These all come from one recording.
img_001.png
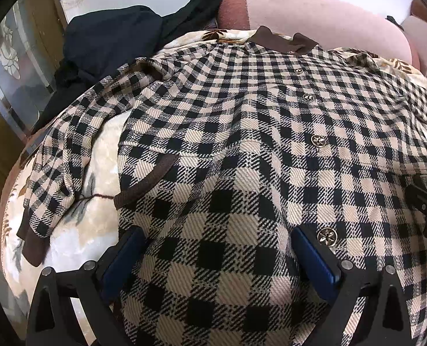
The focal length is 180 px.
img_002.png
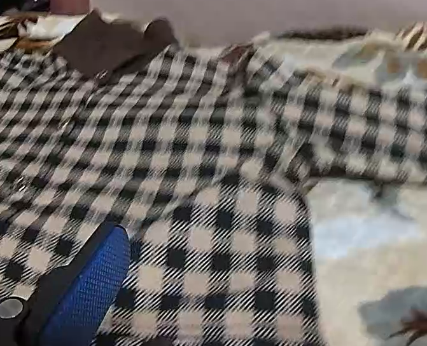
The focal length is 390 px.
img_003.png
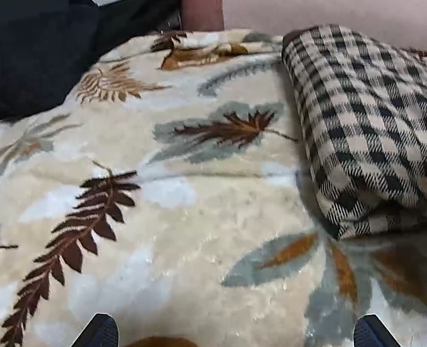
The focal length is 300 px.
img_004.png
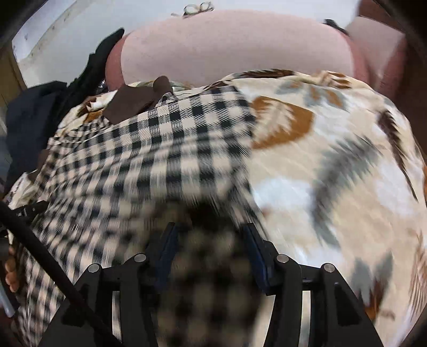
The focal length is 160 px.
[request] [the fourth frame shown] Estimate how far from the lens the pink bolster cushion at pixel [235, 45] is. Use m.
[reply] 0.271 m
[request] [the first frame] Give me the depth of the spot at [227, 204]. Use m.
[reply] 0.091 m
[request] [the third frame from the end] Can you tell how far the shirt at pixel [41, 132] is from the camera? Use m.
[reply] 0.345 m
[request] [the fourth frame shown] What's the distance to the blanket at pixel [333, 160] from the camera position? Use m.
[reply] 0.162 m
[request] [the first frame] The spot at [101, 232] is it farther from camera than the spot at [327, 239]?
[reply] Yes
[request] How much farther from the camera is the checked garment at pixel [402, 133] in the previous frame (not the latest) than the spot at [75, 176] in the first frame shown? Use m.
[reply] 0.067 m
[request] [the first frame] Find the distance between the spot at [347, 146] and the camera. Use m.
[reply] 0.133 m
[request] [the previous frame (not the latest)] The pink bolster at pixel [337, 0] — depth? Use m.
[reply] 0.508 m
